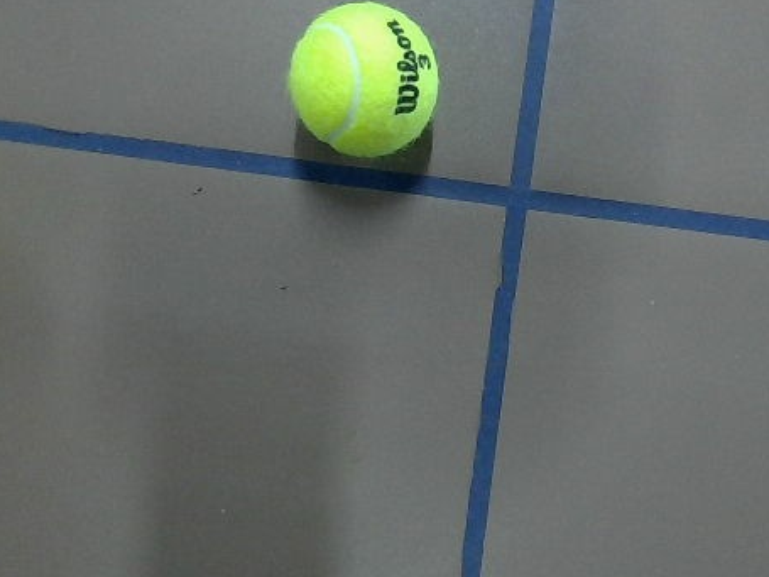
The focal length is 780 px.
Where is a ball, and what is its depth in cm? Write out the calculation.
Location: (362, 68)
Endpoints: (329, 9), (399, 148)
Apparent size = sqrt((399 - 329)**2 + (148 - 9)**2) = 156 px
True size ~ 6.6 cm
Distance from the camera = focal length * true size / apparent size = 780 * 6.6 / 156 = 33.0 cm
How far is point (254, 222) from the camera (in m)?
0.389
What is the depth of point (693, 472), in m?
0.382
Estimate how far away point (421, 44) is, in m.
0.341
